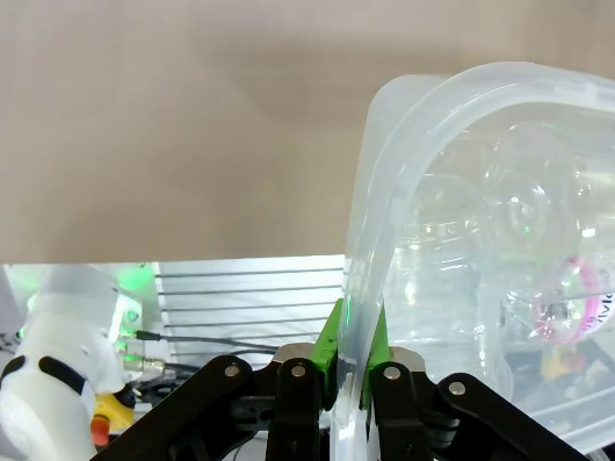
**Question:** What's the range from the camera to the surface at (234, 182)? No need to be exact. Answer in a sentence.
**Answer:** The camera is 36 cm from the surface at (234, 182).

**Question:** If you stretched a string from the surface at (259, 344) straight to the surface at (234, 182), how long would it be? No need to be exact. Tell me briefly.
**Answer:** Straight line: 35 cm.

**Question:** Checking: how far is the surface at (349, 60) from the surface at (77, 420)? No need to be exact. Tell me briefly.
**Answer:** Roughly 44 cm.

**Question:** what depth is the surface at (172, 371) at
No need to be exact. Answer in a sentence.
**Answer:** The depth is 62 cm.

**Question:** closer one? the surface at (194, 71) / the surface at (259, 344)
Answer in a sentence.
**Answer:** That's the surface at (194, 71).

**Question:** Roughly how much farther back than the surface at (53, 125) is the surface at (77, 420)? No need to be exact. Tell me briefly.
**Answer:** About 5 cm further away.

**Question:** Camera distance of the surface at (349, 60)? No need to be exact. Tell me briefly.
**Answer:** Roughly 33 cm from the viewpoint.

